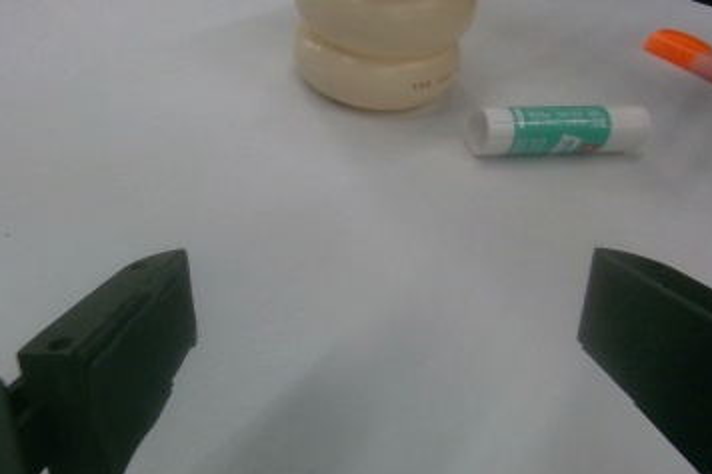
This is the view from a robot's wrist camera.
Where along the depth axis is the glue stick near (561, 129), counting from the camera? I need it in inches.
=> Maybe 8.8 inches.
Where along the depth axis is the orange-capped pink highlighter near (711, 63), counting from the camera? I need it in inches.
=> Maybe 12.7 inches.
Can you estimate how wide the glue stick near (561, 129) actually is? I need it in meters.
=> It measures about 0.024 meters.
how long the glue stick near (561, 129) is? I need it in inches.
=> It measures roughly 3.9 inches.
